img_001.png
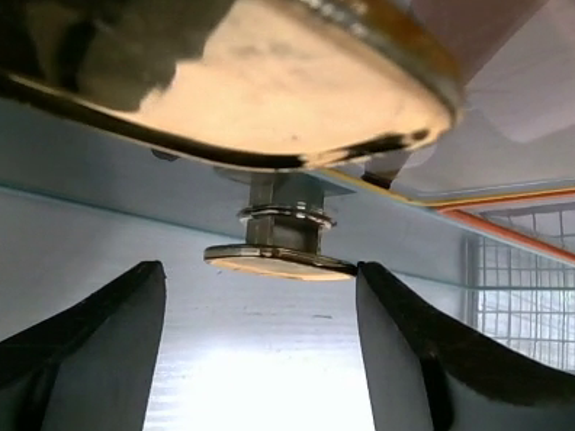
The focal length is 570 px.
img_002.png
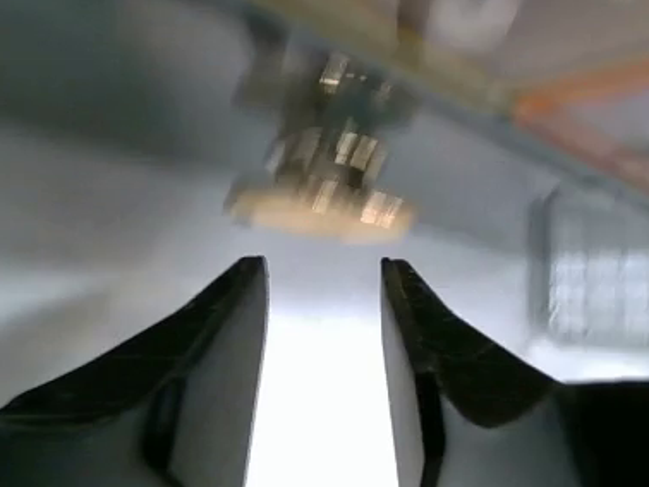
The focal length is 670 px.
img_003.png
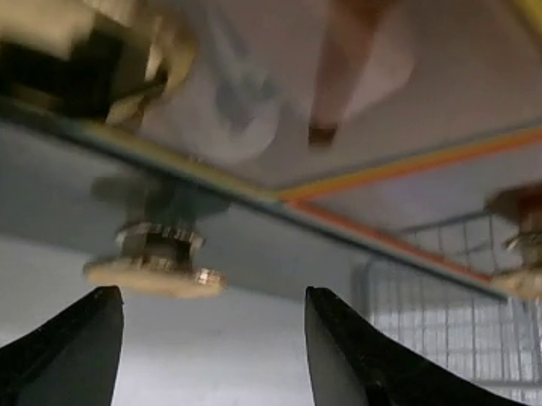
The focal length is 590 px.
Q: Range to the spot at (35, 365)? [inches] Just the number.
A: 3.5
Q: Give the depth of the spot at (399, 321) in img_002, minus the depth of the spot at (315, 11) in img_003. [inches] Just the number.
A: 1.2
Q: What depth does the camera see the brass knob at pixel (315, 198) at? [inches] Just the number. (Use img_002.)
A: 5.1
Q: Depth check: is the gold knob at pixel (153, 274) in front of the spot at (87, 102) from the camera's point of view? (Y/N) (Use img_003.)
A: N.
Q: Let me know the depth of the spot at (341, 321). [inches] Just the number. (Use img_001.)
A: 8.8
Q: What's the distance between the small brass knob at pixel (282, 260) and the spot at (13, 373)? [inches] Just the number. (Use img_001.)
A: 2.7
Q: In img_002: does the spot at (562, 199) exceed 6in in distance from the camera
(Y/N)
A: Y.
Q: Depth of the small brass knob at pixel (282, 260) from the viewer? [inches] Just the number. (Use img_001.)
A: 5.3
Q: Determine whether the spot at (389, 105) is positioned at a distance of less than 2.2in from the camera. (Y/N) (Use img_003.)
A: N.
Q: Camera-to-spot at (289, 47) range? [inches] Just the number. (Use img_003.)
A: 3.2
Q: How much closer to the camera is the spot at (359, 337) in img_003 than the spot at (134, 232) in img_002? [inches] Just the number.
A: 2.1
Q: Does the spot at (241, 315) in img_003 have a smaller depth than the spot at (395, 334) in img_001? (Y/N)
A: N.
